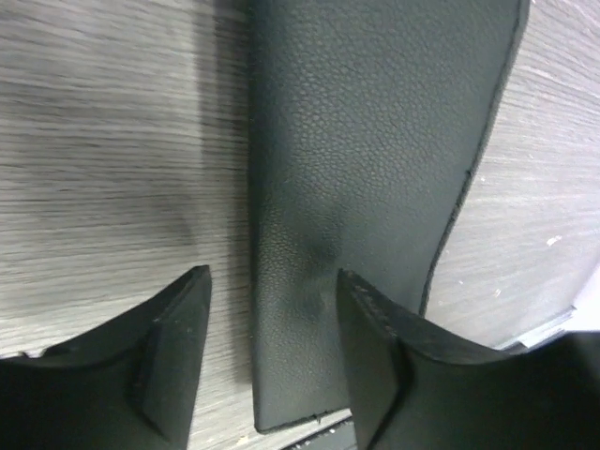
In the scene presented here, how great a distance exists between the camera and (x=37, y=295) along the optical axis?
12.5 centimetres

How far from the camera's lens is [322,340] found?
0.206 meters

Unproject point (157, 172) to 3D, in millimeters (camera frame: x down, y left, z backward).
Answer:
(-17, 46, -129)

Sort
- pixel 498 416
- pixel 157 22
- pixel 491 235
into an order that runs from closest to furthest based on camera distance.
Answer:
pixel 498 416
pixel 157 22
pixel 491 235

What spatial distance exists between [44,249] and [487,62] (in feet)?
0.624

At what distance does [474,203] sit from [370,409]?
217 millimetres

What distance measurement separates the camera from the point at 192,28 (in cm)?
11.4

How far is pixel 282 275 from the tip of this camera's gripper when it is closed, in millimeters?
21

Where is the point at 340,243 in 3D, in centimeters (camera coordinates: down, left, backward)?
(0.8, -1.8, -17.9)

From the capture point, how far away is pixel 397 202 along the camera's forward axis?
189 millimetres

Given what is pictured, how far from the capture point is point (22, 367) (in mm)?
42

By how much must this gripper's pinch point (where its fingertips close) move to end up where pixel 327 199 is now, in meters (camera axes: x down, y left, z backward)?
(-0.029, -0.022, -0.013)

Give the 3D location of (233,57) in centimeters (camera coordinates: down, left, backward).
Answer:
(-5.3, 2.1, -12.6)

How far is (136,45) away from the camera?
10.8cm

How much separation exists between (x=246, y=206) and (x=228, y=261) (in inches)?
1.00

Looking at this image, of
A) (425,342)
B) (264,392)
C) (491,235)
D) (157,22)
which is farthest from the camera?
(491,235)

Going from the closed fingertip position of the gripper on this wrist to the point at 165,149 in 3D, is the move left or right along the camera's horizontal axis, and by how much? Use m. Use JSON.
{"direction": "left", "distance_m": 0.032}

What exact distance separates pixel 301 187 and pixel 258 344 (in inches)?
3.05

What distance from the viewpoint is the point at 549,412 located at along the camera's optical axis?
1.57 inches

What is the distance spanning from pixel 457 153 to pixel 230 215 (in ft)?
0.386

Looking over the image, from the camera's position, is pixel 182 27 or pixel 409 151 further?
pixel 409 151

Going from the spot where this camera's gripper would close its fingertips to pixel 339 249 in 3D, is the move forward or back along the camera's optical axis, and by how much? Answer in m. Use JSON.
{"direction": "forward", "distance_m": 0.032}

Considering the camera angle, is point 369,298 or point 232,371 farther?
point 232,371

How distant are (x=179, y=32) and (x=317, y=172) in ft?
0.219

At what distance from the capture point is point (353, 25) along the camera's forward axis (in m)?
0.133

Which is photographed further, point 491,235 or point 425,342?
point 491,235

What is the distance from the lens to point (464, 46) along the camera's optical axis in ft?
0.551
